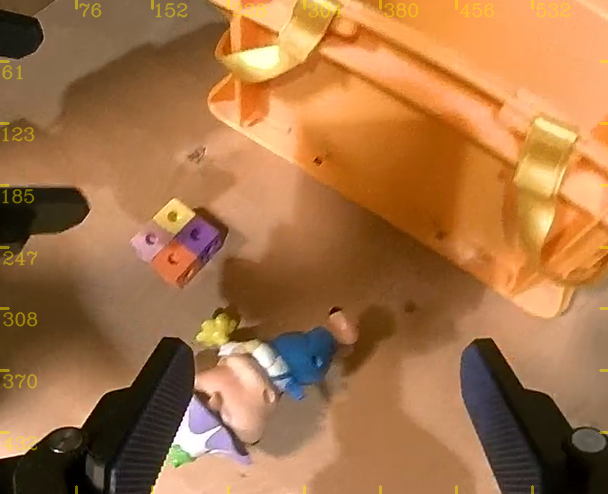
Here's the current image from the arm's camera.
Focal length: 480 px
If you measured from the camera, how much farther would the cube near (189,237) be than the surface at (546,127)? ~11.3 centimeters
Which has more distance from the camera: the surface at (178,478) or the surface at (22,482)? the surface at (178,478)
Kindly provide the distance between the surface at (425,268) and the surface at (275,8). ~18.7 centimeters
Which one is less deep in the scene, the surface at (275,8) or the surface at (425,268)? the surface at (275,8)
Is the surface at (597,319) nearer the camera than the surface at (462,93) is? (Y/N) N
